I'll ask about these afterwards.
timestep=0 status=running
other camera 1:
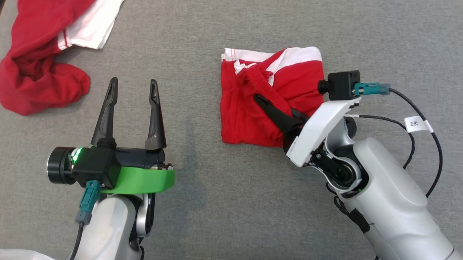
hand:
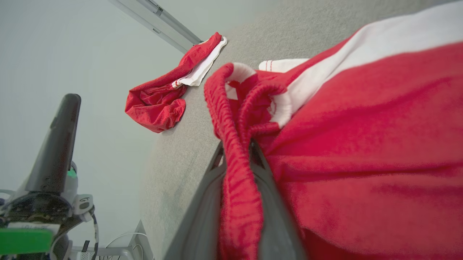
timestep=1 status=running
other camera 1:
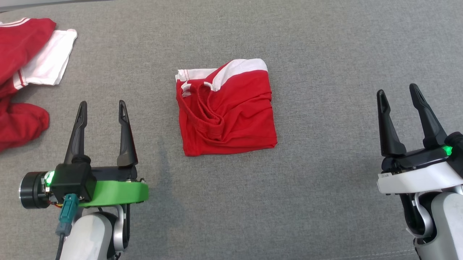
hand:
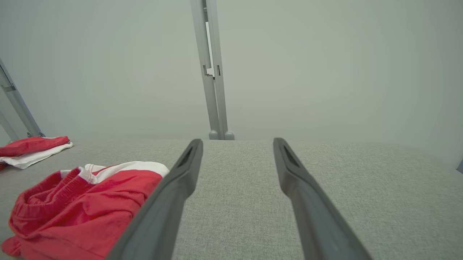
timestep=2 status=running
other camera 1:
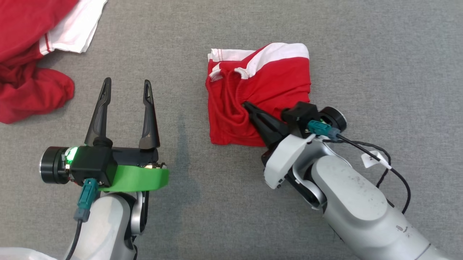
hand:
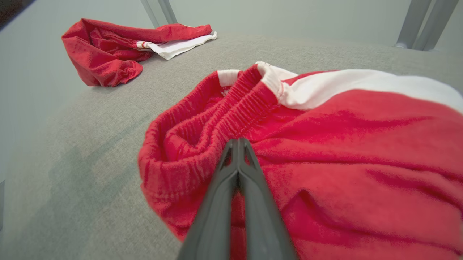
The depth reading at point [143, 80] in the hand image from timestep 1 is 28 inches.
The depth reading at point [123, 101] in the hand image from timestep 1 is 30 inches.
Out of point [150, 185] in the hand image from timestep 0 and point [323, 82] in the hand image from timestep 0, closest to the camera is point [323, 82] in the hand image from timestep 0.
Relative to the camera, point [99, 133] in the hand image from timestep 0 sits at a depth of 33 inches.
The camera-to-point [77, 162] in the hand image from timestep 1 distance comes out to 15 inches.
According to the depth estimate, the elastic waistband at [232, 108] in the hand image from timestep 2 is 5 inches from the camera.
